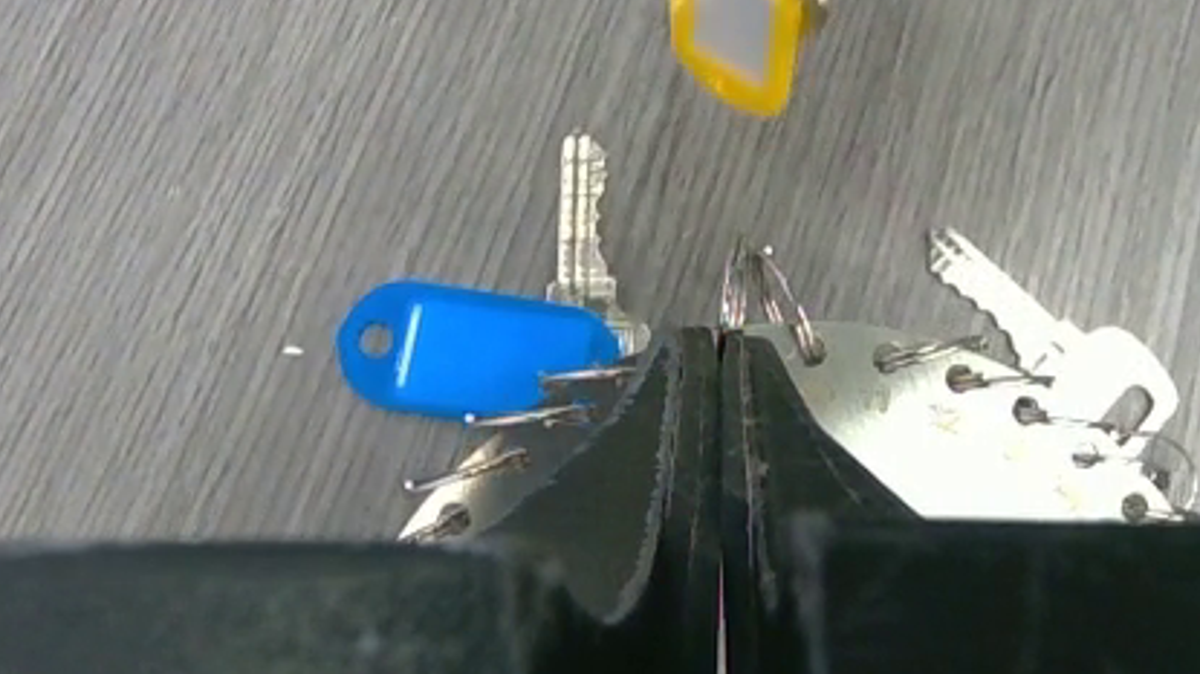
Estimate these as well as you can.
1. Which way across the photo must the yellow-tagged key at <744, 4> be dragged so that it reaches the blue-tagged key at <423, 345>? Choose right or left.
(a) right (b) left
b
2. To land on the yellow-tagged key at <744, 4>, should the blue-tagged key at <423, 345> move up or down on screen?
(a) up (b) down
a
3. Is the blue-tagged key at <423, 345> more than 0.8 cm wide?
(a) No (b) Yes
b
